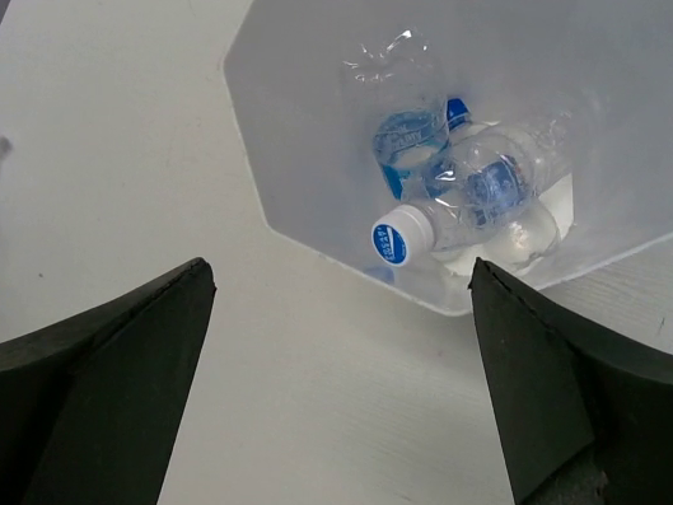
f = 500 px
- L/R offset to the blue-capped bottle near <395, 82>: Right: 1.0 inches
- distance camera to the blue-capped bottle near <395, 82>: 13.3 inches
